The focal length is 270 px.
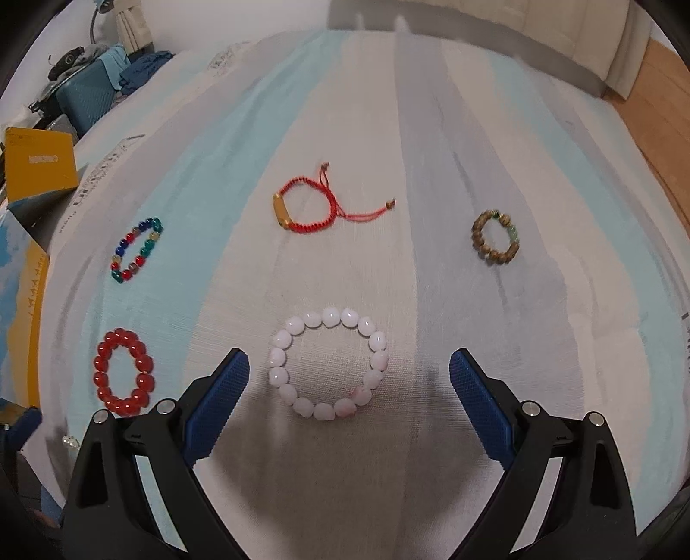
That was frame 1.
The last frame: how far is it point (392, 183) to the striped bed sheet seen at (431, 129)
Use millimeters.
About 152 mm apart.
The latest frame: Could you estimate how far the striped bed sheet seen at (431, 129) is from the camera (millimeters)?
About 309 mm from the camera.
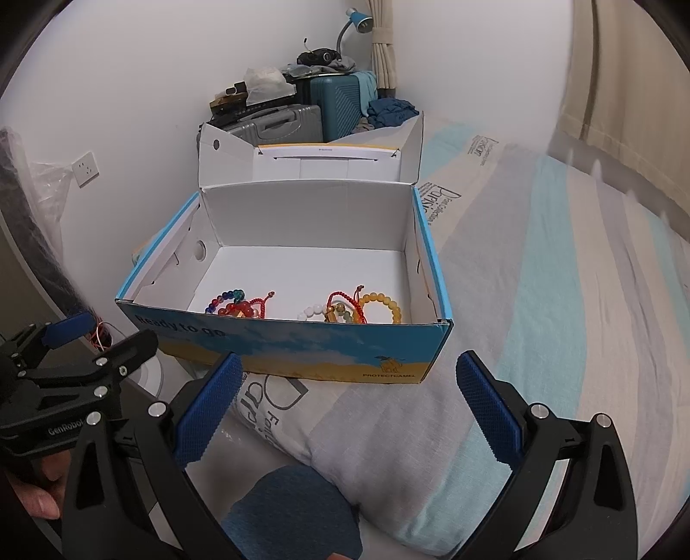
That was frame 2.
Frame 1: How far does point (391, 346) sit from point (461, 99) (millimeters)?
roughly 481 mm
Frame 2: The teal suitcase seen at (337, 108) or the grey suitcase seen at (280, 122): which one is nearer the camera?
The grey suitcase, by the look of it.
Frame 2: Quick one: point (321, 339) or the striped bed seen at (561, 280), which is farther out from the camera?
The striped bed seen at (561, 280) is the more distant one.
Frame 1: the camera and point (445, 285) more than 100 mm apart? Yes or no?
yes
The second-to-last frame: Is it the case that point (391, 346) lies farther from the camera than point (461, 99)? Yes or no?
no
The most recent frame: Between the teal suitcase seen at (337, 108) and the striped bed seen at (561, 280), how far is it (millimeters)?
About 1010 mm.
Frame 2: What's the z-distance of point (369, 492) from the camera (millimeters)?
That's 198 mm.
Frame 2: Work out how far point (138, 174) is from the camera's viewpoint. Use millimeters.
That's 649 mm.
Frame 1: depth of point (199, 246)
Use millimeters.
It's roughly 198 mm from the lens.
